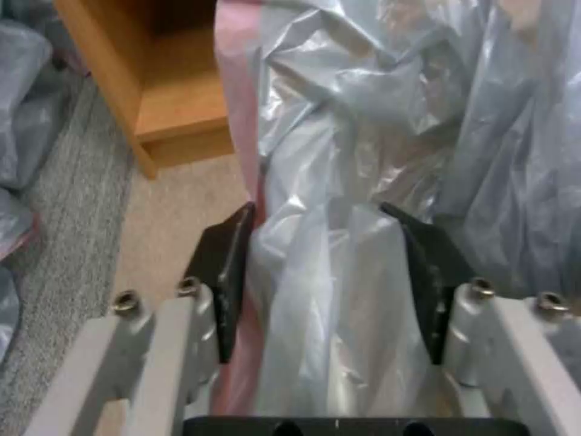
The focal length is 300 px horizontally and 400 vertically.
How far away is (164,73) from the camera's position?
46.3 cm

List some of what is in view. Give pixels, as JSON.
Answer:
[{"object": "pink band", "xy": [236, 91]}]

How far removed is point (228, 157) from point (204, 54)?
13.4 cm

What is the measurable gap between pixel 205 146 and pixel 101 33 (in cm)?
16.4

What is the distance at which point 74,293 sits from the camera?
38.9 centimetres

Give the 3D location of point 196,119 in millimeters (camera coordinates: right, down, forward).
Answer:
(-131, -104, 414)

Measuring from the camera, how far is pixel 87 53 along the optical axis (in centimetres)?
33.5

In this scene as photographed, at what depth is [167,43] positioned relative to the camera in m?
0.495

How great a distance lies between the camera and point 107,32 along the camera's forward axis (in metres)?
0.372

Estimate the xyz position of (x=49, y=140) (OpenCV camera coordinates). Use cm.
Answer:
(-41.8, -10.2, 50.7)

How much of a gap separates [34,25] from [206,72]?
13.38 inches

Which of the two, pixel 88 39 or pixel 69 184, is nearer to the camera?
pixel 88 39

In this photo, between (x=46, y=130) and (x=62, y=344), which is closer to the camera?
(x=62, y=344)

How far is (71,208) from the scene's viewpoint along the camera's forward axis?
454mm

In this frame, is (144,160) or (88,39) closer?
(88,39)

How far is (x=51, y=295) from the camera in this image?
1.284ft

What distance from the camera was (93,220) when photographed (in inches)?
17.31

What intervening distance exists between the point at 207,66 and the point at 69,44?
1.060 ft
